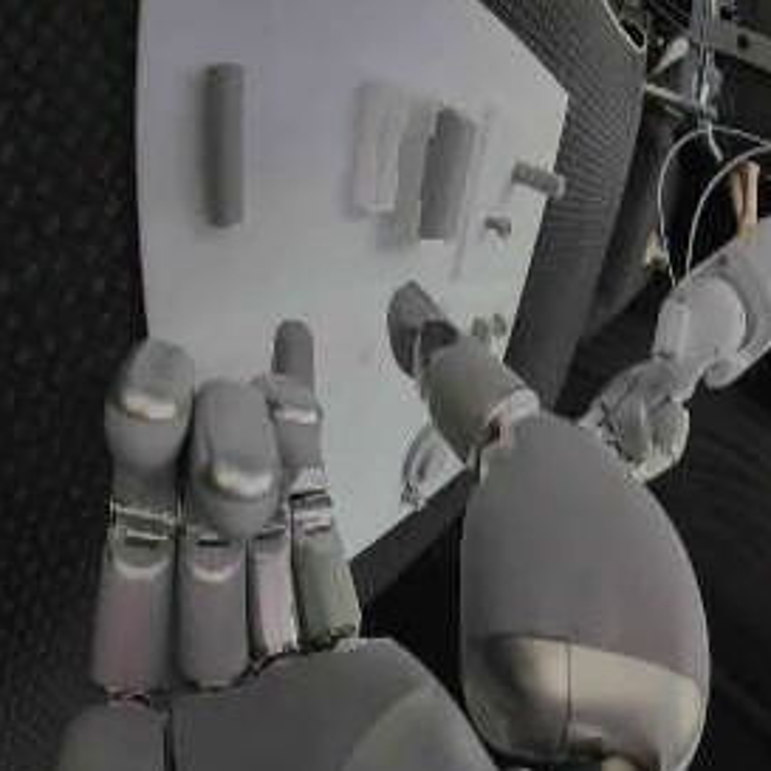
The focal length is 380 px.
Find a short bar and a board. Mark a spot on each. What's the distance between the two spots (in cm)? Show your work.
Short bar: at (224, 145), depth ~ 12.6 cm
Board: at (292, 32), depth ~ 13.1 cm
Offset in the image plane ~ 5.6 cm
Depth offset = 13.1 - 12.6 = 0.5 cm
Straight-line distance = sqrt(offset in the image plane**2 + depth offset**2) = sqrt(5.6**2 + 0.5**2) = 5.6 cm
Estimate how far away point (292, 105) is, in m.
0.148
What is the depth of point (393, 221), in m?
0.224
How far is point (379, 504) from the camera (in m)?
0.368
